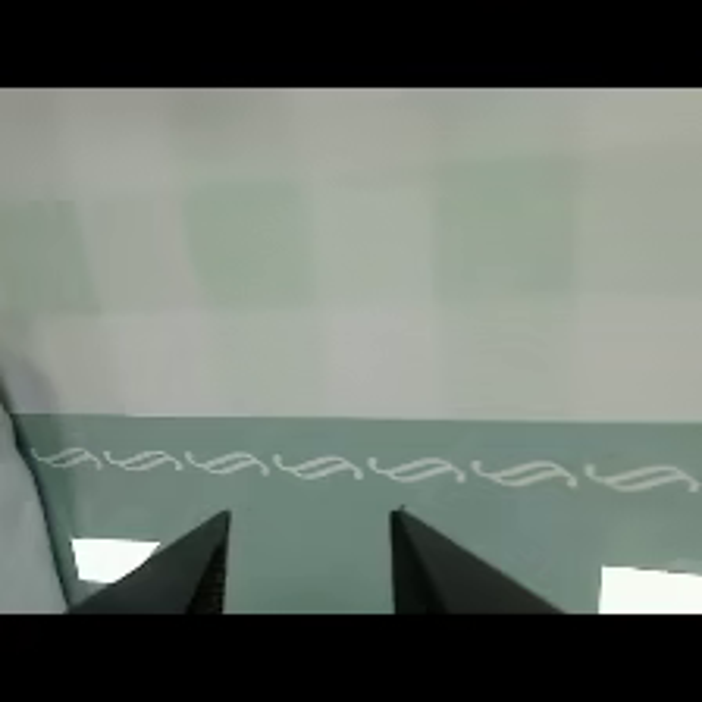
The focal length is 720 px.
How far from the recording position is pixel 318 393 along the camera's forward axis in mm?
253

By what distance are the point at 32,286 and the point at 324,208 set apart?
0.116 m

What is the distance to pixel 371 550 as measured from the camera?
27.6 cm

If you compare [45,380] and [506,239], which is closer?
[506,239]

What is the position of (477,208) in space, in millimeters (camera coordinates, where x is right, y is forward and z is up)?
(52, 214, 54)

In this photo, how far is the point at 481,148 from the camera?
20.8 centimetres

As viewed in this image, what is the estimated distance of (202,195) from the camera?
23.4 centimetres

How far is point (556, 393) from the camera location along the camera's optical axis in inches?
9.14

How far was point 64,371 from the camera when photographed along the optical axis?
0.919ft

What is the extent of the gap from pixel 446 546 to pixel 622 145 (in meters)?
0.121

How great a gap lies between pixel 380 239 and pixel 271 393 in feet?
0.226

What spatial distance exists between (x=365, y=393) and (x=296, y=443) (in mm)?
34

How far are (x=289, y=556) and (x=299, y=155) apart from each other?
15.4 cm

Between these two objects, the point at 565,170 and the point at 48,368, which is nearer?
the point at 565,170

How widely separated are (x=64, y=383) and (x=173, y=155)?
0.340 ft

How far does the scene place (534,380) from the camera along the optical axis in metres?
0.232

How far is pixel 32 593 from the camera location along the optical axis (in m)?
0.340

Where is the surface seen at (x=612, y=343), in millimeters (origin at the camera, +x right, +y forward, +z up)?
(95, 221, 15)

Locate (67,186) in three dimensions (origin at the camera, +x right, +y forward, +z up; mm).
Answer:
(-81, 246, 70)

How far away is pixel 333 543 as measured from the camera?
0.916 feet
